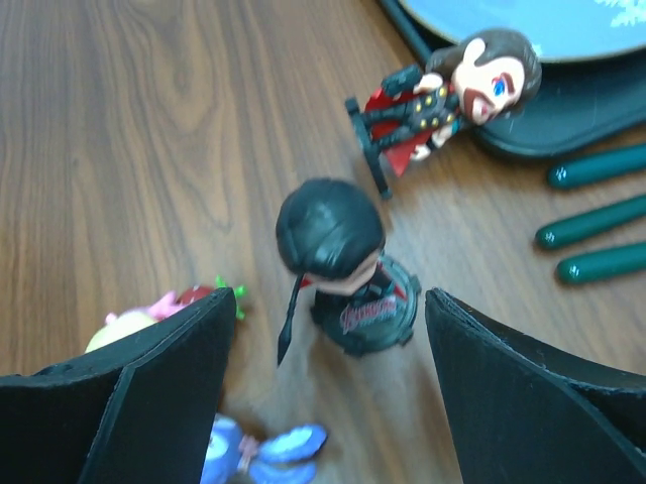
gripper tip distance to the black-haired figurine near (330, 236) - 0.03 m
